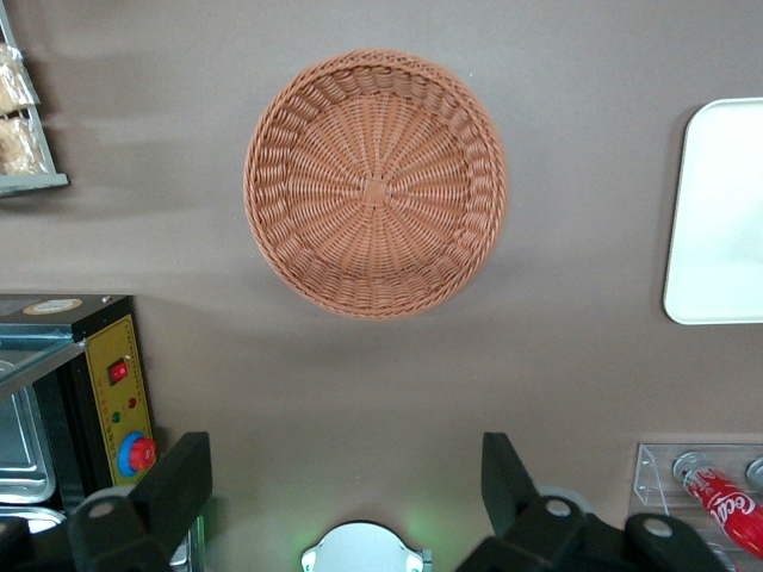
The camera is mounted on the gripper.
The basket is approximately 29 centimetres in width.
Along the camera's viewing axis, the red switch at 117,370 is 58 centimetres out.
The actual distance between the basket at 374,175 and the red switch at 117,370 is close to 41 centimetres.
